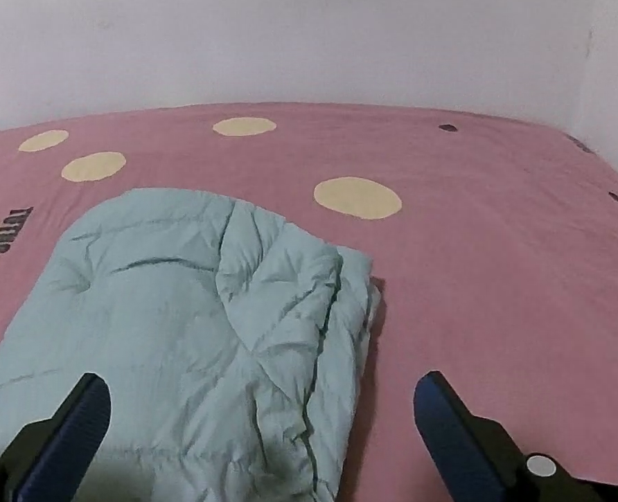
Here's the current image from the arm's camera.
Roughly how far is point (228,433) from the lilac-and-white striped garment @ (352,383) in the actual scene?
I can't see the lilac-and-white striped garment here.
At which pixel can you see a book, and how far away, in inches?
This photo doesn't show any book.
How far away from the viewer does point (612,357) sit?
11.4 inches.
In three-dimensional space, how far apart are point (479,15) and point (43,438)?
34.1 inches.
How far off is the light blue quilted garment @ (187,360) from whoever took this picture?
8.5 inches.
